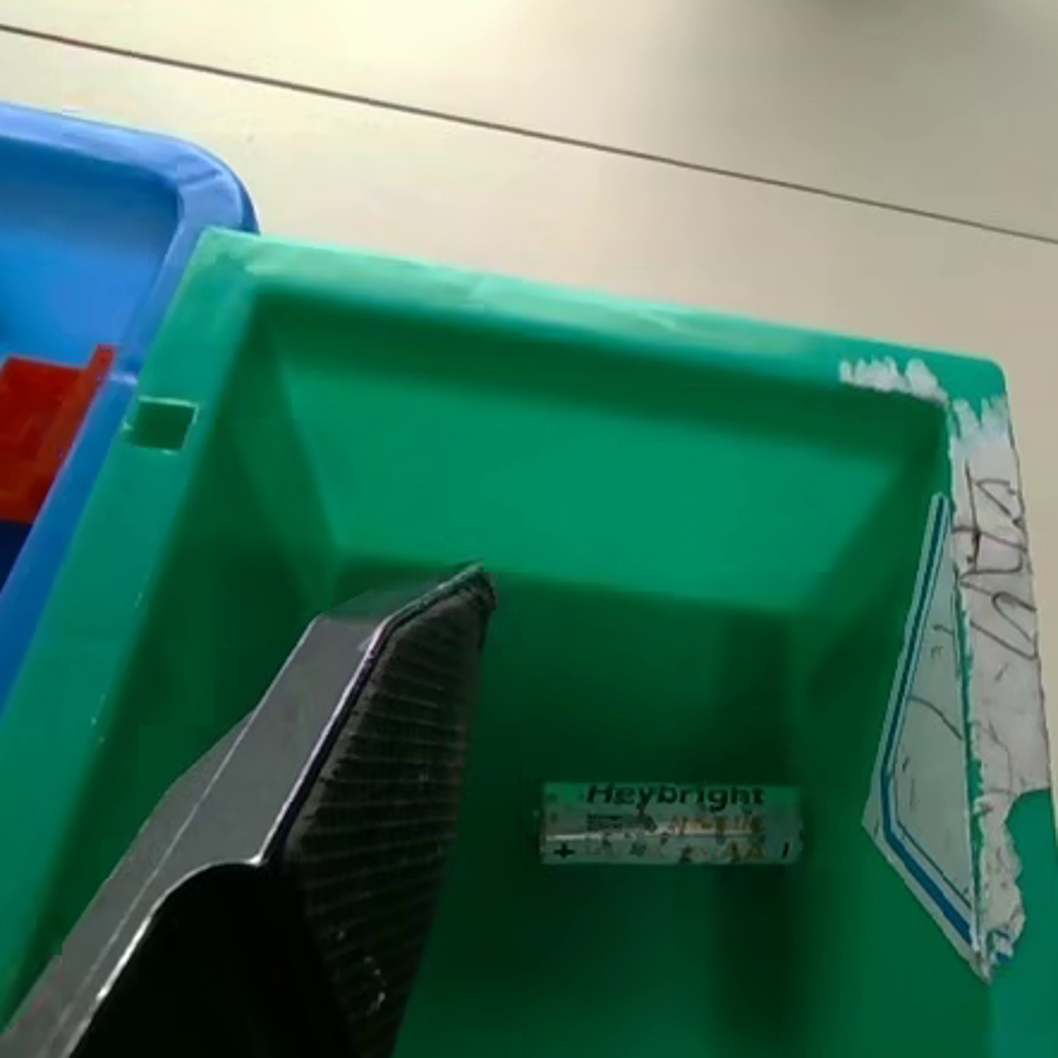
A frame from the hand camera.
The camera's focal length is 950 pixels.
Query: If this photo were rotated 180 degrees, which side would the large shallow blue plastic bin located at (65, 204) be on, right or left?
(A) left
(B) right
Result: B
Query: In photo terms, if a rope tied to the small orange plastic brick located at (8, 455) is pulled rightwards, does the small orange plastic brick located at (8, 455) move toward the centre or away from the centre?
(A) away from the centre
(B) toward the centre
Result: B
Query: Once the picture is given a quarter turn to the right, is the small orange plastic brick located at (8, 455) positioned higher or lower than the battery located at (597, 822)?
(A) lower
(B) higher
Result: B
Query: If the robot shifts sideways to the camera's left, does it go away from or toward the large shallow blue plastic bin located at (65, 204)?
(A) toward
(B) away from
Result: A
